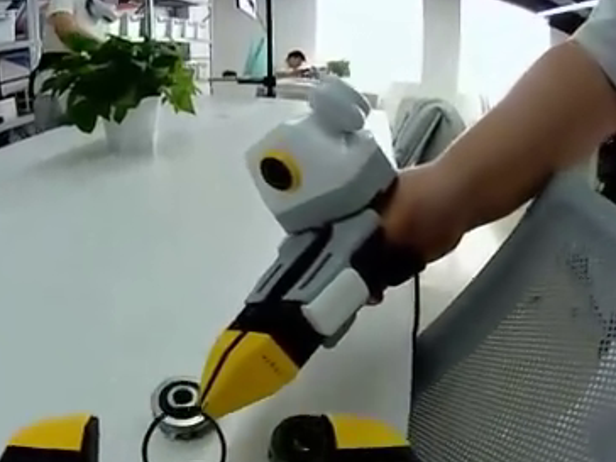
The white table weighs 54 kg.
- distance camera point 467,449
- 19.4 cm
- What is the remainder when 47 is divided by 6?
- The remainder is 5, since 6 times 7 is 42.
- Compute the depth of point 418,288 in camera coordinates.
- 37.5 cm
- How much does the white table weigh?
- The white table weighs 54 kg.
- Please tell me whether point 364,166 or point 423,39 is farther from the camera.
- point 423,39
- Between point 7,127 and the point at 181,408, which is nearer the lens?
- the point at 181,408
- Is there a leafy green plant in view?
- Yes, there is.
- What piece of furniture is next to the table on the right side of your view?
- A grey mesh chair.
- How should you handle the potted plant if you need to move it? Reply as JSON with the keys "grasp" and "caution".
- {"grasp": "hold the pot firmly by its sides", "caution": "keep it upright and avoid crushing the leaves"}
